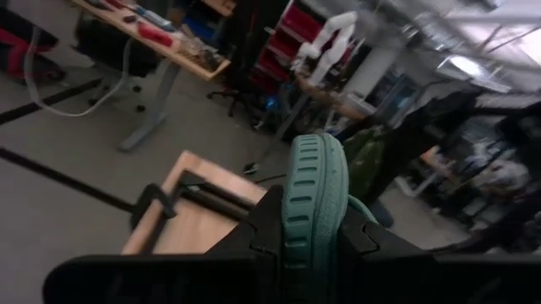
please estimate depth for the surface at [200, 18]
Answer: From the viewpoint of this photo, the surface at [200, 18] is 4.24 meters away.
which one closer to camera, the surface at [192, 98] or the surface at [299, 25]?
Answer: The nearer to the camera, of the surface at [192, 98] and the surface at [299, 25], is the surface at [192, 98].
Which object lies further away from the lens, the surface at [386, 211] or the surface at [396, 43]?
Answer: Of the two, the surface at [386, 211] and the surface at [396, 43], the farther is the surface at [396, 43].
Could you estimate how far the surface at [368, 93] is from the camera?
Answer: In camera coordinates, the surface at [368, 93] has a depth of 5.20 meters.
